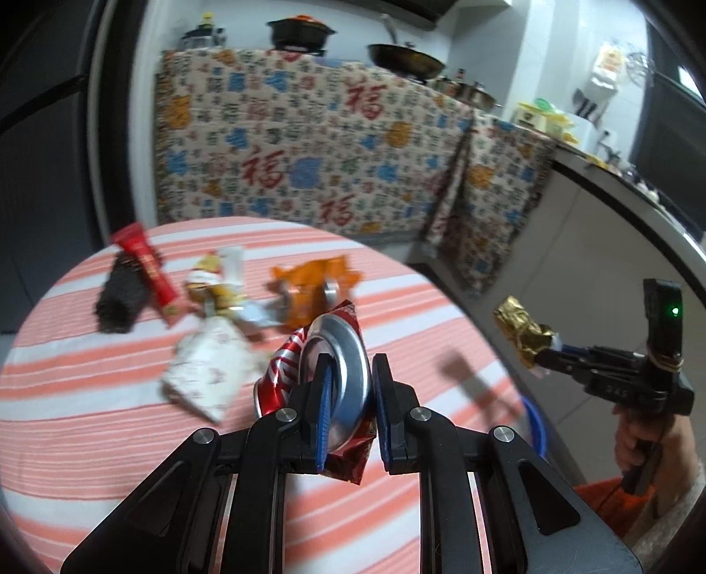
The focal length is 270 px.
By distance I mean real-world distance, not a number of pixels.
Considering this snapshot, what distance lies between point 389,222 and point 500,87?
86.0cm

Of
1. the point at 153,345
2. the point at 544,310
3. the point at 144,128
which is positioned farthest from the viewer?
the point at 544,310

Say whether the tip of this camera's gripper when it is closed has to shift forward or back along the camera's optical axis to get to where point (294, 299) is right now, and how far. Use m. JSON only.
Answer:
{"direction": "forward", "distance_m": 0.124}

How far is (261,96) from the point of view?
0.512 metres

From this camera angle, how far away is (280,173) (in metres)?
0.674

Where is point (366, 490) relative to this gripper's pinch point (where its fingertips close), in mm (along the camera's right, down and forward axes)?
(12, 115, 38)

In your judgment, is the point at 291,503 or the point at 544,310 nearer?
the point at 291,503

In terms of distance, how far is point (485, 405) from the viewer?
0.837ft

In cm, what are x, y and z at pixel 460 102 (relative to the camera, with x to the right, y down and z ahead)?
(36.5, -63.1, 70.8)

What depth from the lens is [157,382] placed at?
0.188 metres

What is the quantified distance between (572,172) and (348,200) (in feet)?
2.334

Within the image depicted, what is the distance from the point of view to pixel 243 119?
536mm

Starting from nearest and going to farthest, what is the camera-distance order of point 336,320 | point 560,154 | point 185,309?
point 336,320 < point 185,309 < point 560,154

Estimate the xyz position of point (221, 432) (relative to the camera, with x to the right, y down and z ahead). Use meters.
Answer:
(-0.101, 0.109, 0.177)

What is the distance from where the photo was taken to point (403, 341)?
305 mm

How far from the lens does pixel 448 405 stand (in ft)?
0.812

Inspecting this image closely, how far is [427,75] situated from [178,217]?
3.378ft

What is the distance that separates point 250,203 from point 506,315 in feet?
2.248

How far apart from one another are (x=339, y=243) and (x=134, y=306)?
0.323 m

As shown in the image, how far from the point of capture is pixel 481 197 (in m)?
0.813

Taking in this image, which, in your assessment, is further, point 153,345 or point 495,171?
point 495,171

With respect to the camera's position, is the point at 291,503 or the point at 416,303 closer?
the point at 291,503

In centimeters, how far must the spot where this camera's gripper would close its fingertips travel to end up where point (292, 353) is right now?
3.4

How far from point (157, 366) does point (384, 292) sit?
0.289 m

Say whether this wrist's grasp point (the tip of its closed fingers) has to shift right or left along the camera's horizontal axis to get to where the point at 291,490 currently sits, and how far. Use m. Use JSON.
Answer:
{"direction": "left", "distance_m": 0.043}

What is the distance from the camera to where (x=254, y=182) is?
0.662 m

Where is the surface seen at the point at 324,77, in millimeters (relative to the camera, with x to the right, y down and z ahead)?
(-68, -533, 533)
